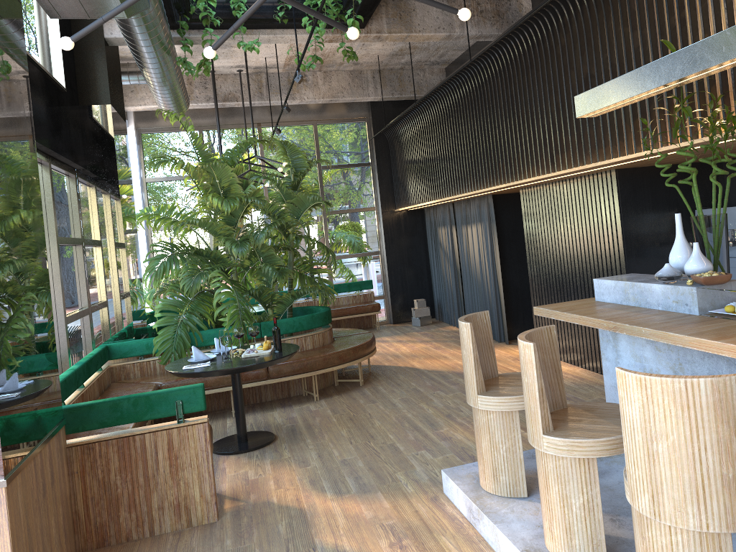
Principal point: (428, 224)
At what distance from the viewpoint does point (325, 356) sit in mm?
6632

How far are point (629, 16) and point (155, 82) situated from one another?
4.87 metres

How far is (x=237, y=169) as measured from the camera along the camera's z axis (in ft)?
36.1

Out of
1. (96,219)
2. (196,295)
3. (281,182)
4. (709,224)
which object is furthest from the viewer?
(281,182)

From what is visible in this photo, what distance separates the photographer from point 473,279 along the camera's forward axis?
9.52 meters

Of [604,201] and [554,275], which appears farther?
[554,275]

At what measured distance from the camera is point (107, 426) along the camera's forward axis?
3805 mm

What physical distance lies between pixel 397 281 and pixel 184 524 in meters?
7.76

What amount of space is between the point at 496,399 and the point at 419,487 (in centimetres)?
109

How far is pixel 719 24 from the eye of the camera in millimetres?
3899

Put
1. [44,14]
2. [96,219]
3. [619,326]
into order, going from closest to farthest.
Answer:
1. [619,326]
2. [44,14]
3. [96,219]

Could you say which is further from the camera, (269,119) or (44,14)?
(269,119)

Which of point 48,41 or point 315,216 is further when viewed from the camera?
point 315,216

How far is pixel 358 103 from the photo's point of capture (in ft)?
38.0

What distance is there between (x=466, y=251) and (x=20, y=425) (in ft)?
23.6

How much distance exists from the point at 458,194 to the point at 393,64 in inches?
129

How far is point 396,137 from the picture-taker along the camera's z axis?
1110cm

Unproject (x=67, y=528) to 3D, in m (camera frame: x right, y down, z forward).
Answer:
(-2.03, 1.71, 3.59)

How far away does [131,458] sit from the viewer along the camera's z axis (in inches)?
150

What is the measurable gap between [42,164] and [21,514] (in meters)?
3.46

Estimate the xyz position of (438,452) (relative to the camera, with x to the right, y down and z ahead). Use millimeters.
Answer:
(71, 1689, 4738)

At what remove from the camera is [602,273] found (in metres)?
6.27

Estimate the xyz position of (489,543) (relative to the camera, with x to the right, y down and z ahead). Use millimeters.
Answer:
(314, 1647, 3304)
